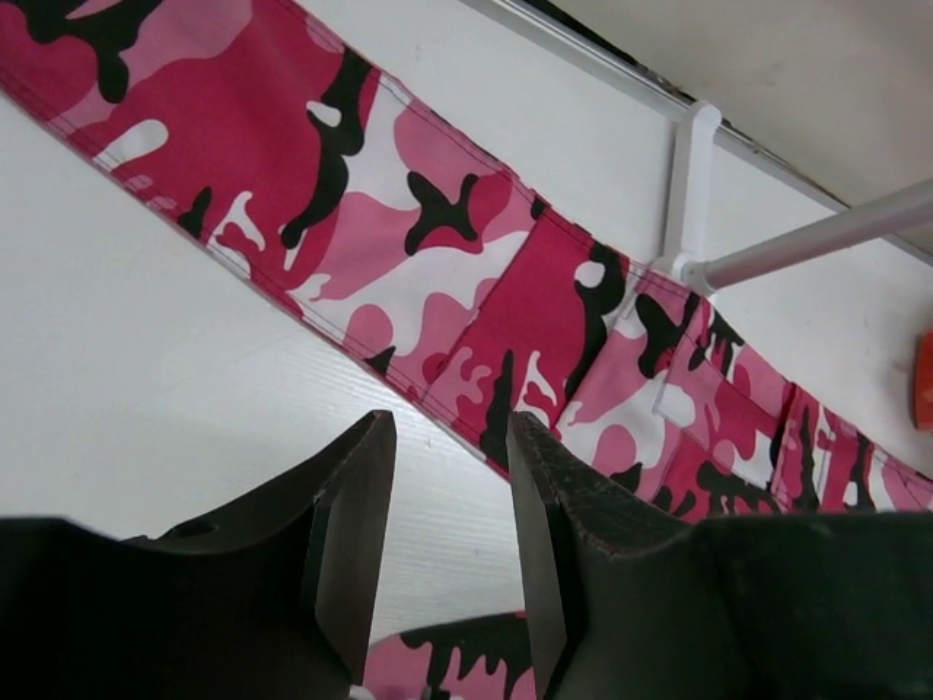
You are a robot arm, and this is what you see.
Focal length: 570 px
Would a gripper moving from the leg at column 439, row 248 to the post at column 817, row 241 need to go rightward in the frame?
yes

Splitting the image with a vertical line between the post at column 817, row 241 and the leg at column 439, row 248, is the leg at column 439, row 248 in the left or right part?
left

